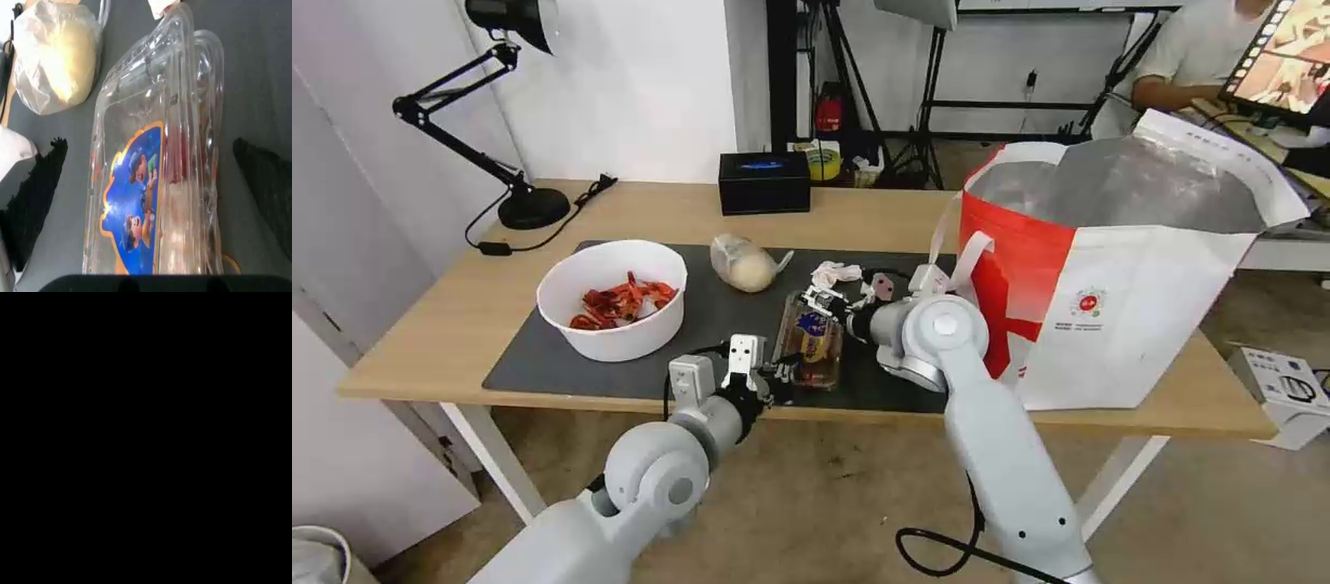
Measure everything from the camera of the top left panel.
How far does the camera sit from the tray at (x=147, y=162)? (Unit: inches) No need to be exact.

I'd say 6 in.

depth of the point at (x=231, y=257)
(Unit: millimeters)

About 121 mm from the camera.

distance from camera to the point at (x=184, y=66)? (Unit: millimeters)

Depth: 134 mm.

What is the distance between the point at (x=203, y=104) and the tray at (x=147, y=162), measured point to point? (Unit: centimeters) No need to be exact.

Just about 5 cm.

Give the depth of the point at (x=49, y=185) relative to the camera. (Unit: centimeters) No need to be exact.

Somewhere near 10 cm.

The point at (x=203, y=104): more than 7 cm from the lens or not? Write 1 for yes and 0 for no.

1

